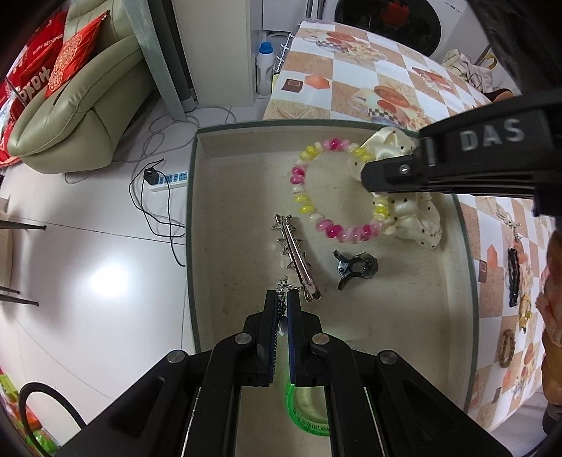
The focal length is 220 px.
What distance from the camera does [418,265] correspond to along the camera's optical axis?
0.158 meters

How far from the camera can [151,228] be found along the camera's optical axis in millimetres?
717

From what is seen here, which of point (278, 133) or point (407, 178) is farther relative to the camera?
point (278, 133)

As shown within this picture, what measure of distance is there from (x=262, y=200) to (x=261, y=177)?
2.0 centimetres

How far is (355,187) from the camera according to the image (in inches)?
6.64

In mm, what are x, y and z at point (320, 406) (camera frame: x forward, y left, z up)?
(125, -27, -123)

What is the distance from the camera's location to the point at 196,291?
11.7cm

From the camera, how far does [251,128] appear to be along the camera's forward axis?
5.64 inches

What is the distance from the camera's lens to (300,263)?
0.473ft

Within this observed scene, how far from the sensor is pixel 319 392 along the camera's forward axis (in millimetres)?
128

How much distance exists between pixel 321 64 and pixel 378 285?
10.97 inches

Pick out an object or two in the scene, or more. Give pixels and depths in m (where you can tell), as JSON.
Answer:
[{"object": "silver star hair clip", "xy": [295, 253], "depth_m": 0.145}, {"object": "pink-and-yellow spiral hair tie", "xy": [309, 211]}, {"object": "open box", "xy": [210, 141], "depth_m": 0.145}, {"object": "sofa", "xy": [70, 116]}, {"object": "cream dotted scrunchie", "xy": [418, 214], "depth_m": 0.137}, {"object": "green ring", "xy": [309, 422]}]

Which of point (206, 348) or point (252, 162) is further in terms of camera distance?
point (252, 162)

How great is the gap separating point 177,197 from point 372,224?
794 mm

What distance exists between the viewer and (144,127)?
2.680 feet

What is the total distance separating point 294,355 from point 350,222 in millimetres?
115

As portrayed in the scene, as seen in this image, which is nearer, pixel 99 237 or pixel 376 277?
pixel 376 277

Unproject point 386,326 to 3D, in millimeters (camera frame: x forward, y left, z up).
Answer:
(144, -79, -66)
